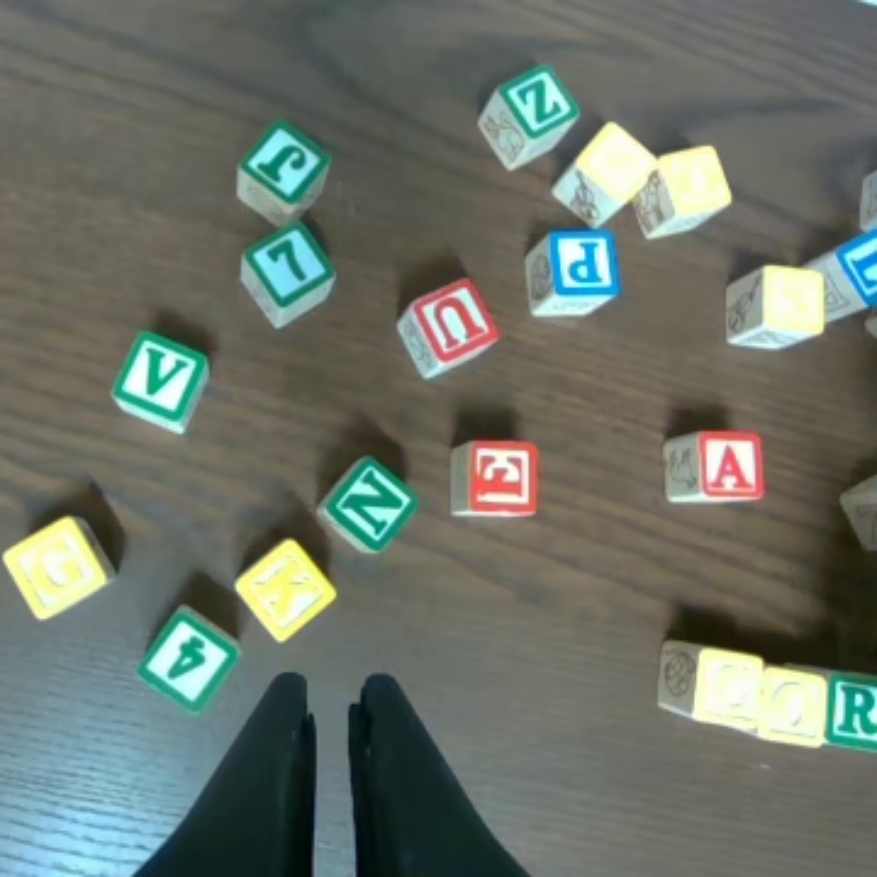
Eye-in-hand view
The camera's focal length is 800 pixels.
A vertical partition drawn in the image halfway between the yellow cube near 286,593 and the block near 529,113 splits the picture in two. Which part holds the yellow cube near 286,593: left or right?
left

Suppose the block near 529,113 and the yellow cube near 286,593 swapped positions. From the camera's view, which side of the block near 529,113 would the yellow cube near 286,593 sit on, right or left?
right

